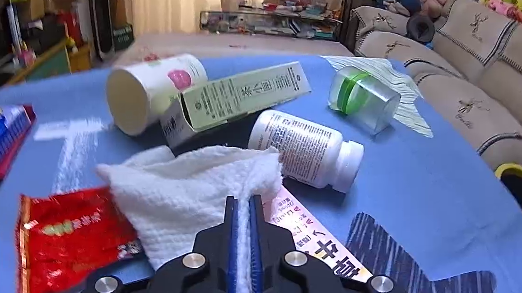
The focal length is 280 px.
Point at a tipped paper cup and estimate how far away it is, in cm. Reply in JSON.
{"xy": [151, 95], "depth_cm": 21.0}
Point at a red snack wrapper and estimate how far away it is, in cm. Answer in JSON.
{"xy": [70, 239], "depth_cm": 15.0}
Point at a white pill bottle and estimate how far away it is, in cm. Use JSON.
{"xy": [305, 149], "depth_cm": 19.4}
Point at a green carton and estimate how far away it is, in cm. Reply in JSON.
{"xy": [241, 102], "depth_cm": 20.3}
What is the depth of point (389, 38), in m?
1.590
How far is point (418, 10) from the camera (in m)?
1.732
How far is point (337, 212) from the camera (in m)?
0.197
